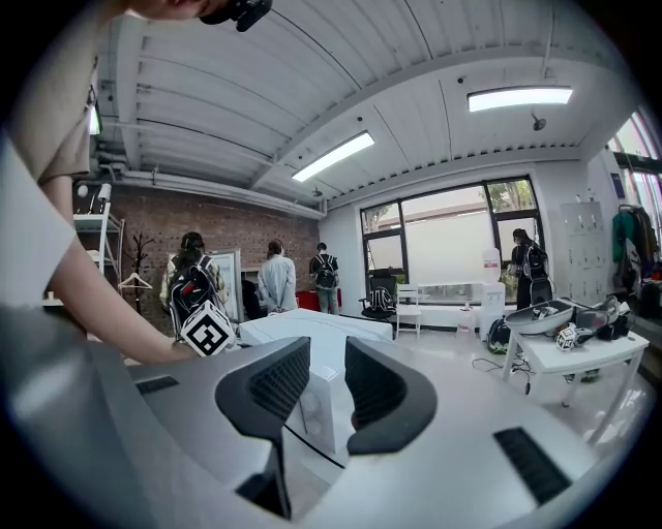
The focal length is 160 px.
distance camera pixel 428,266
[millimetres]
Depth: 2763 mm.

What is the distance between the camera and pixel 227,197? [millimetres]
Estimated at 2252 mm.

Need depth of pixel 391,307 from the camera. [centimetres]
Depth: 243.4 cm.

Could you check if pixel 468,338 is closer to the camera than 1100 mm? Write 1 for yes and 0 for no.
0

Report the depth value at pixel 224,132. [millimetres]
1349 mm.

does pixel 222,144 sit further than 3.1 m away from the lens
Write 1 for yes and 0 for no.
0

